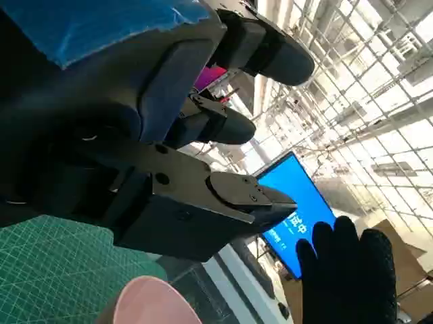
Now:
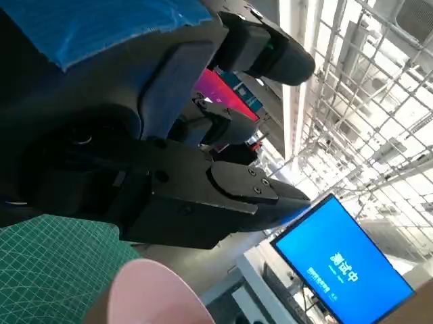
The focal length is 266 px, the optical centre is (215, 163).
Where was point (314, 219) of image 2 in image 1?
[273, 175]
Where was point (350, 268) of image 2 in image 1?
[300, 221]
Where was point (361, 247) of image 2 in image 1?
[313, 202]
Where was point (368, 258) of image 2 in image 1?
[317, 212]
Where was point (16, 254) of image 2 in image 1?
out of view
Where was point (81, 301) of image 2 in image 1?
[12, 254]
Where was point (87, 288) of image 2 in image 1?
[20, 240]
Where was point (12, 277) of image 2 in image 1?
out of view
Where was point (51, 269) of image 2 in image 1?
out of view
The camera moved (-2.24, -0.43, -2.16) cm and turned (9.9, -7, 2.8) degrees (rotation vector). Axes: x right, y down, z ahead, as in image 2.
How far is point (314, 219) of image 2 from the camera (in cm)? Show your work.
Match in image 1: (273, 175)
Lens distortion: small
Corrected for the turn = (273, 175) rotated by (-9.9, 7, -2.8) degrees = (312, 219)
Parallax in x = 312 - 314 = -2 px, too small to triangulate
Depth by eye: about 109.8 cm
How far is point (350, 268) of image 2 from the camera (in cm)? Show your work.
Match in image 1: (300, 221)
Lens distortion: small
Corrected for the turn = (300, 221) rotated by (-9.9, 7, -2.8) degrees = (348, 270)
Parallax in x = 348 - 350 = -2 px, too small to triangulate
Depth by eye: about 107.0 cm
